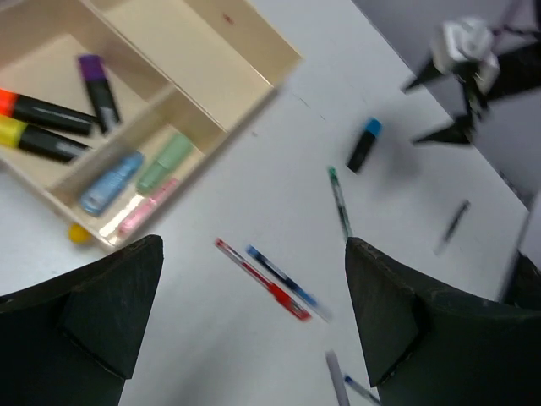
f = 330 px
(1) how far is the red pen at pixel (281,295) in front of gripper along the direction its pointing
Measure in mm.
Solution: 89 millimeters forward.
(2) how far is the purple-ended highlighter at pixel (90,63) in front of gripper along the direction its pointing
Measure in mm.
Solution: 271 millimeters forward.
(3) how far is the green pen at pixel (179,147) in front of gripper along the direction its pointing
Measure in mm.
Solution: 217 millimeters forward.
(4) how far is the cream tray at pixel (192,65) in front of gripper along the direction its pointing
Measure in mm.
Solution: 345 millimeters forward.
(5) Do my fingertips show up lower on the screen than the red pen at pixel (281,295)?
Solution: No.
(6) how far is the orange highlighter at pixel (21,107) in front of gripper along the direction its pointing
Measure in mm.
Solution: 199 millimeters forward.
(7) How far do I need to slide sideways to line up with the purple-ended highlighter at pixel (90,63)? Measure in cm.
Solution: Probably 19.0 centimeters to the left.
